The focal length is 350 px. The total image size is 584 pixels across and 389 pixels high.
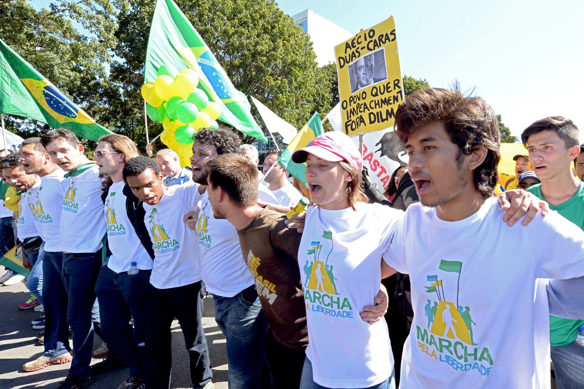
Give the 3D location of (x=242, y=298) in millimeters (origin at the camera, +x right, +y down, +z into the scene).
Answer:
(-351, 736, 2465)

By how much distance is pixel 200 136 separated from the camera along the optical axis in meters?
3.30

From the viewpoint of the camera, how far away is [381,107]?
394 cm

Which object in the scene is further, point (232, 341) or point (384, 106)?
point (384, 106)

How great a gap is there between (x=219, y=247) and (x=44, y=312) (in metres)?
3.02

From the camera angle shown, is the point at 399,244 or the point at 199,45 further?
the point at 199,45

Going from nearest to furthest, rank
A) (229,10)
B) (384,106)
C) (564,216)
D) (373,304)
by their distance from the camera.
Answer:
(373,304) < (564,216) < (384,106) < (229,10)

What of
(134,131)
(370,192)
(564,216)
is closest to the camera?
(564,216)

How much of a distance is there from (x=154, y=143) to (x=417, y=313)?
19697mm

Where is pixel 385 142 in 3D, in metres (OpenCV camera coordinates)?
(1.05, -0.59, 3.92)

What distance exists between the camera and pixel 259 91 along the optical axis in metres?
17.5

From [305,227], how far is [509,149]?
9340mm

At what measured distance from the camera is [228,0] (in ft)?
52.7

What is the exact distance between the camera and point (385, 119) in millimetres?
3922

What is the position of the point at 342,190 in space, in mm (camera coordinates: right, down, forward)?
(264, -20, 1828)

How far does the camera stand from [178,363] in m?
3.74

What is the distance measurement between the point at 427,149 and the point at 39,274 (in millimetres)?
5115

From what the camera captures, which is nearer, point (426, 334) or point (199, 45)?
point (426, 334)

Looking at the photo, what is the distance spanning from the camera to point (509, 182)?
5.71 meters

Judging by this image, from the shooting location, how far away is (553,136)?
226 cm

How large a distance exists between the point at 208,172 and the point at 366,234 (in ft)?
3.92

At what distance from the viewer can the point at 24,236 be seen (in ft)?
15.8

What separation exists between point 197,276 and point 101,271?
1.05m
